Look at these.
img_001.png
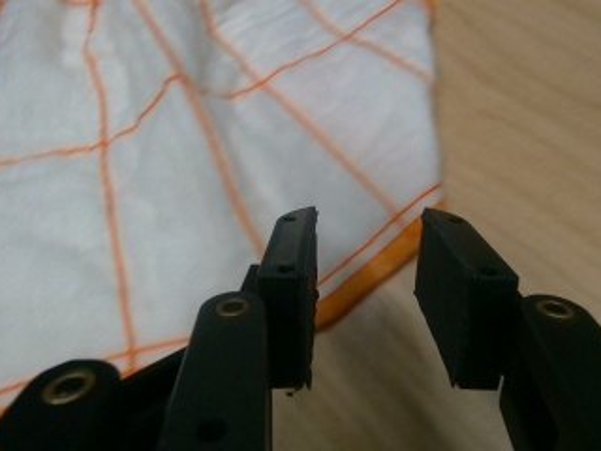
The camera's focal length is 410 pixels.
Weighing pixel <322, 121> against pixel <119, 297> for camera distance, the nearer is pixel <119, 297>.
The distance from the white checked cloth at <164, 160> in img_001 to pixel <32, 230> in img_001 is 48 millimetres.
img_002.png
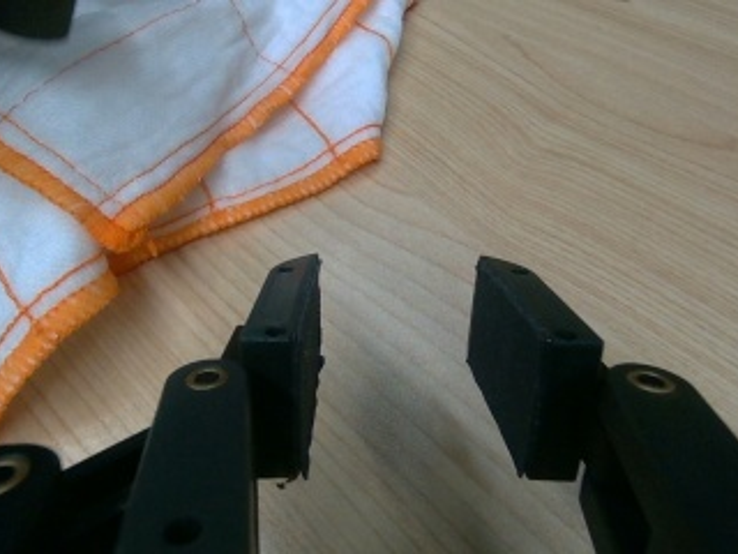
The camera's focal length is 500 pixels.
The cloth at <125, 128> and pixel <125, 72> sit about 19 millimetres from each other.
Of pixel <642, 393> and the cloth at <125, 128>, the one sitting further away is the cloth at <125, 128>.
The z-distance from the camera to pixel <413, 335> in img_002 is 139 millimetres.
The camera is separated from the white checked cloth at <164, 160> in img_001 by 150 millimetres.
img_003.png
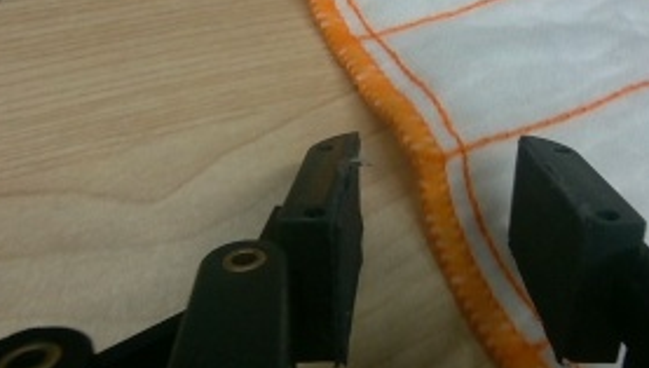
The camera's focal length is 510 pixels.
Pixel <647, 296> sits 61 millimetres from the camera.
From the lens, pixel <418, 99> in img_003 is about 126 millimetres away.
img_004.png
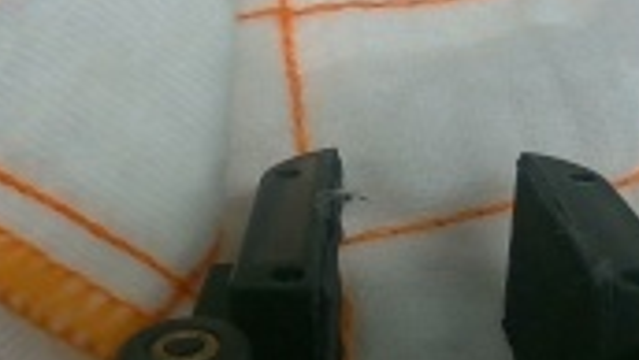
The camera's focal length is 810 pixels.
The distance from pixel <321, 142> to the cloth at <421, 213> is 22 millimetres.
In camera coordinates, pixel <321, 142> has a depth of 120 millimetres.
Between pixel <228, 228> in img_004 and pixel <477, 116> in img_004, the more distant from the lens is pixel <477, 116> in img_004.
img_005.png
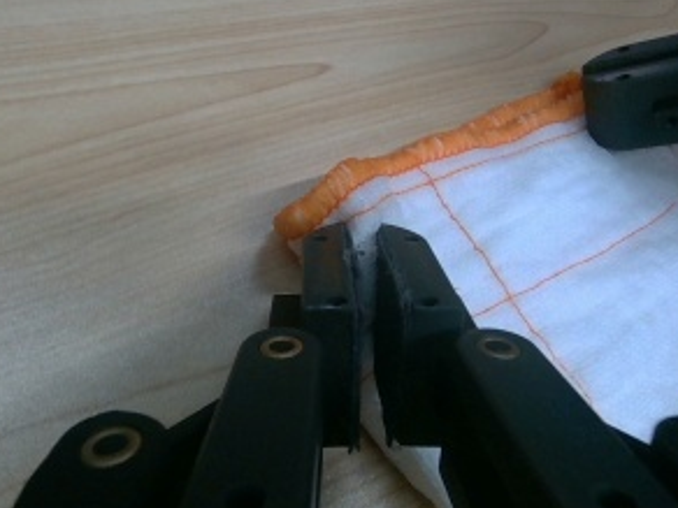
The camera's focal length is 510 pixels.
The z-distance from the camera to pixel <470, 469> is 66 millimetres.
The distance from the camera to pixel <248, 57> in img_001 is 178 millimetres.
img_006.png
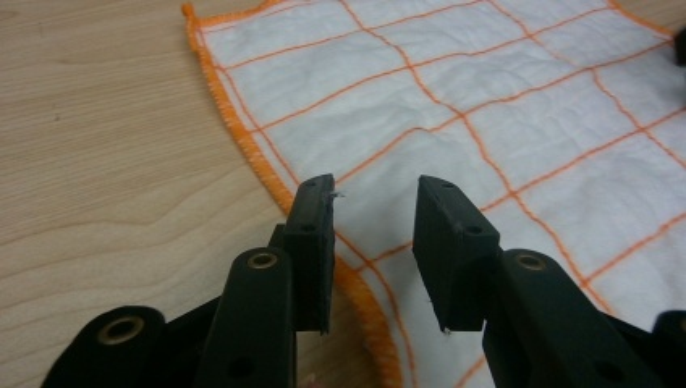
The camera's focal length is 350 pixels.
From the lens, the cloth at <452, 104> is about 185 millimetres away.
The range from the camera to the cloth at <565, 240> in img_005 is 126 millimetres.
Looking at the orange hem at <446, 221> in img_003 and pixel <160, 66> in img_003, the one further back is pixel <160, 66> in img_003.
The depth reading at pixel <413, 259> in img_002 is 153 millimetres.
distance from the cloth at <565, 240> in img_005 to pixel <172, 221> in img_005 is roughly 94 millimetres
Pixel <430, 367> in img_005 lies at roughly 76 millimetres from the camera.
